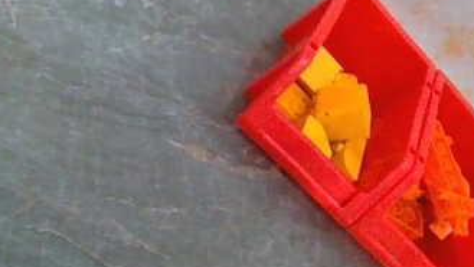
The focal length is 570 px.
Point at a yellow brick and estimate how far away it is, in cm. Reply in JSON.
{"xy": [342, 103], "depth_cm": 45.2}
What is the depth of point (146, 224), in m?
0.359
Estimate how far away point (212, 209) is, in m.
0.396
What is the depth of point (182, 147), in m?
0.401
